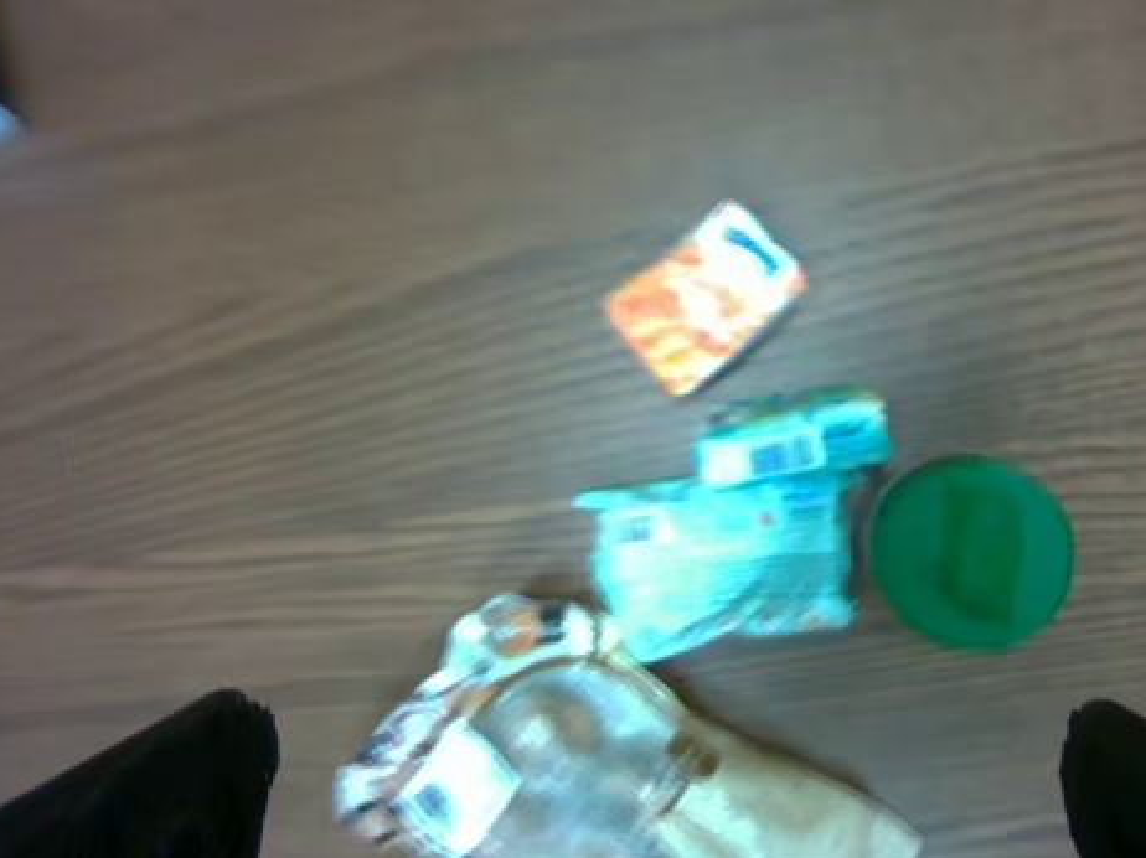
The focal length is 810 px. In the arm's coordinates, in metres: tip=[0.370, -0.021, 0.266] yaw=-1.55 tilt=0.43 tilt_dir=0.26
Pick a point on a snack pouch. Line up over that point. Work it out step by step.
Snack pouch: pixel (720, 561)
Going straight down, the gripper lands at: (749, 522)
Gap right in the picture ≈ -0.012 m
Gap up in the picture ≈ -0.018 m
Picture right, in the arm's axes = (cos(yaw), sin(yaw)) = (cos(-1.55), sin(-1.55)) = (0.021, -1.000)
Picture up, in the arm's axes = (-sin(yaw), cos(yaw)) = (1.000, 0.021)
Move = gap right × picture right + gap up × picture up = -0.012 × (0.021, -1.000) + (-0.018) × (1.000, 0.021) = (-0.018, 0.012) m
Target = tip + move = (0.370, -0.021) + (-0.018, 0.012) = (0.352, -0.009) m
Distance to move = √((-0.018)² + 0.012²) = 0.022 m
Lined up before the move (within 0.02 m)? 0.022 ≥ 0.02, so no
